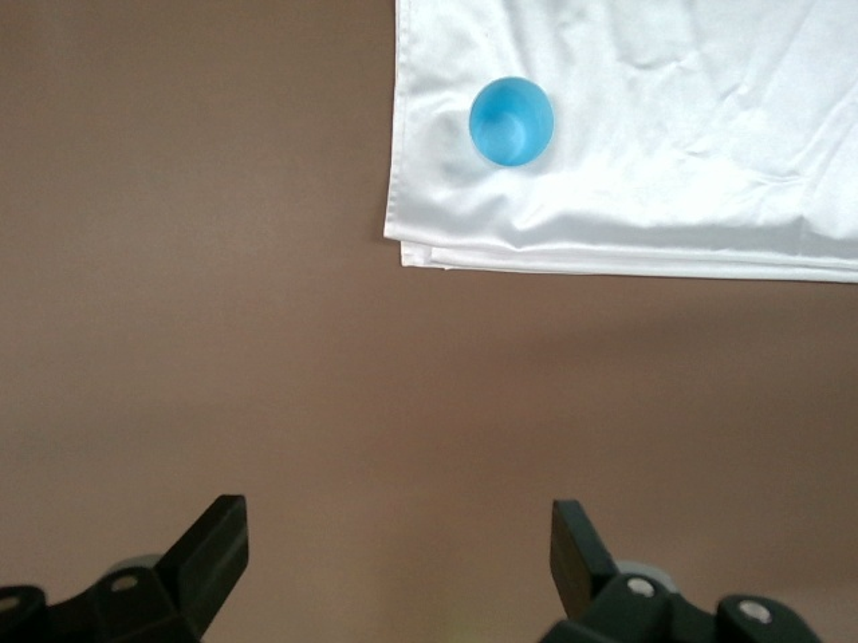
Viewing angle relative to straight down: 10°
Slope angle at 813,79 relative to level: 0°
